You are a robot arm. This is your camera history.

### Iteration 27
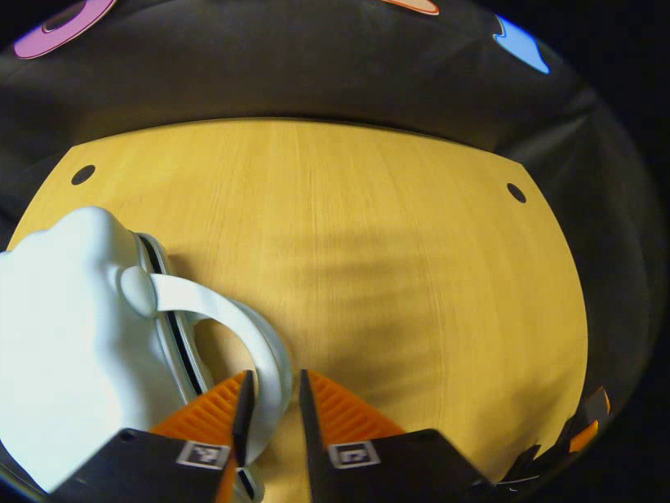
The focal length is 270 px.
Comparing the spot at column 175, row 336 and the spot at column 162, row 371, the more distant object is the spot at column 175, row 336.

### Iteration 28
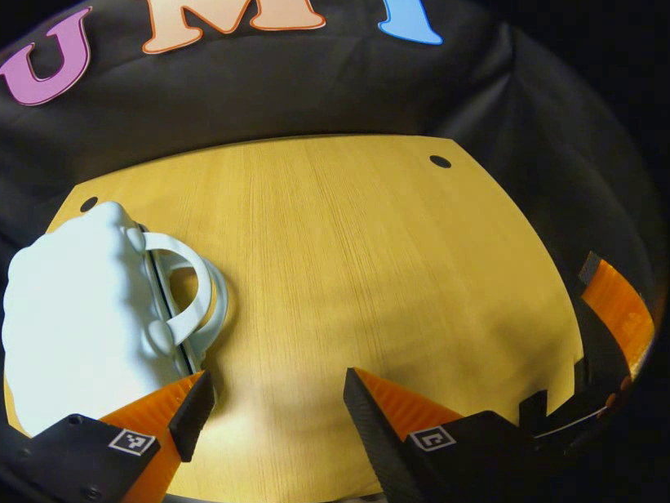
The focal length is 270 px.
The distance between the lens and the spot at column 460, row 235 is 38 cm.
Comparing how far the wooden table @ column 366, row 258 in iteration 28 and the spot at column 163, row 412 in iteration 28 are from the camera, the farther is the wooden table @ column 366, row 258 in iteration 28.
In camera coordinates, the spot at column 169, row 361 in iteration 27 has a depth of 12 cm.
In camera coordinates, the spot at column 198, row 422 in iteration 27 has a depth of 7 cm.
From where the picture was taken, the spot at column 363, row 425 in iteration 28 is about 10 cm away.
